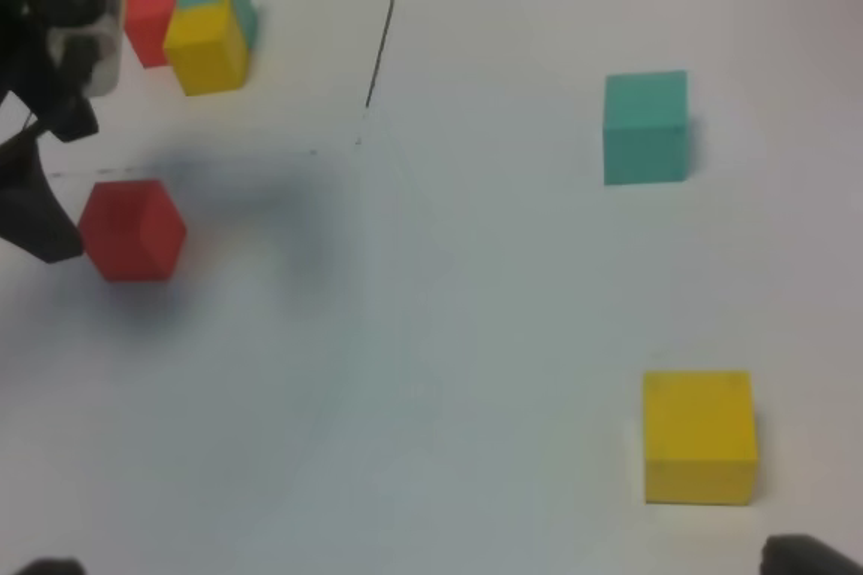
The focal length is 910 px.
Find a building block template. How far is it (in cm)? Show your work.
Position in the image: (192, 30)
Endpoints: (166, 54), (244, 42)
Apparent span = √((244 - 166)² + (54 - 42)²) = 79 px
Actual span ≈ 4.8 cm
Distance from the camera = focal length × actual span / apparent span = 910 × 4.8 / 79 = 55.3 cm
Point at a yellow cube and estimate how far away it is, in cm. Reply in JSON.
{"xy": [701, 435], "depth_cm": 33.6}
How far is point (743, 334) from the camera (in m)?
0.398
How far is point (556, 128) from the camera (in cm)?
49.7
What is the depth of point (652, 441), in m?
0.339
